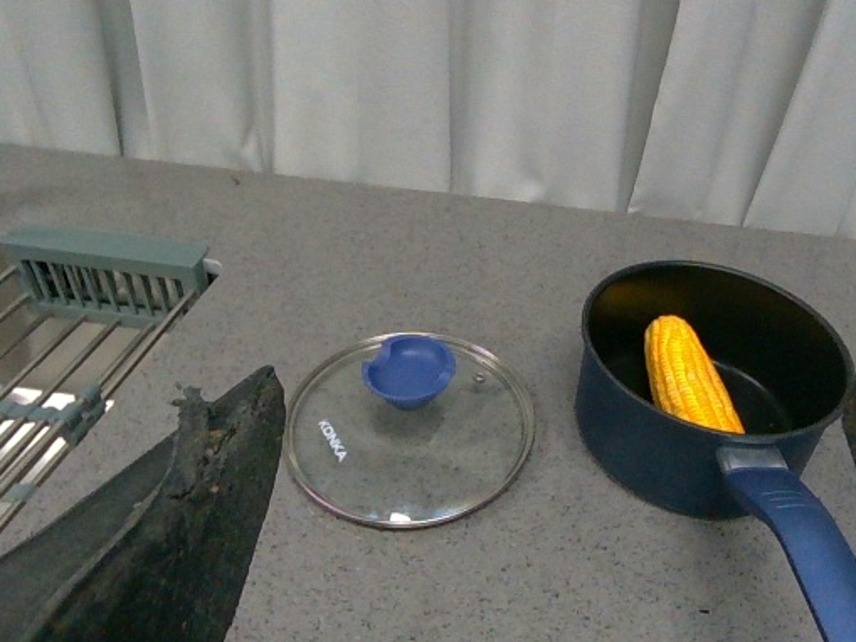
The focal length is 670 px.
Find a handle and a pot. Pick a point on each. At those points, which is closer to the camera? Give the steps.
Handle: at (855, 602), depth: about 26.3 cm
Pot: at (784, 363), depth: about 47.5 cm
Comparison: 26.3 < 47.5
Closer: handle
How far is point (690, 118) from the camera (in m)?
0.65
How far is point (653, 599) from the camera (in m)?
0.37
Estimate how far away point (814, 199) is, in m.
0.69
